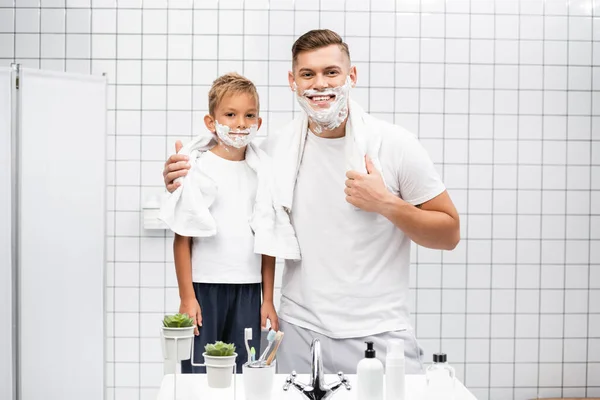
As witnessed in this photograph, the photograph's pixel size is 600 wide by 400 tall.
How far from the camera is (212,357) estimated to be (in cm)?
179

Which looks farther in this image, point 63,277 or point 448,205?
point 63,277

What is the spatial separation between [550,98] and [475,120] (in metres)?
0.37

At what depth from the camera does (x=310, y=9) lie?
3.54m

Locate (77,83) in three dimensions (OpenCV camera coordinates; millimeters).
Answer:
(-900, -471, 3135)

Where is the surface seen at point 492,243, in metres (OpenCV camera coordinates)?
(0.90, 0.20, 3.64)

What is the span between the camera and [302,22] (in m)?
3.54

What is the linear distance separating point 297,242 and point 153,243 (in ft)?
5.43

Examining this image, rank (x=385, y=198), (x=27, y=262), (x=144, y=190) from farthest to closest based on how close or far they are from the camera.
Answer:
(x=144, y=190), (x=27, y=262), (x=385, y=198)

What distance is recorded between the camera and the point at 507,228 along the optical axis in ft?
11.9

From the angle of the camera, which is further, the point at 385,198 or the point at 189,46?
the point at 189,46

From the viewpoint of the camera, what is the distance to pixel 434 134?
3.60 metres

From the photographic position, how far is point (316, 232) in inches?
81.0

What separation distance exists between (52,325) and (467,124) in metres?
2.03

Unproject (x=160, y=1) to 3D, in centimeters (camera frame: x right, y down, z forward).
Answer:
(-63, -90, 352)

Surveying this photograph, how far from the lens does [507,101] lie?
3.60 m

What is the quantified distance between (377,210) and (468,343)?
193cm

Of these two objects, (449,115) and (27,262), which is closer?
(27,262)

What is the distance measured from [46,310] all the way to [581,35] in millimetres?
2663

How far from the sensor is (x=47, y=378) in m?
3.09

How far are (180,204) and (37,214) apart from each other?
46.3 inches

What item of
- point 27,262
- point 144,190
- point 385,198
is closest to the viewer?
point 385,198

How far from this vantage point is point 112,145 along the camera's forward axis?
140 inches
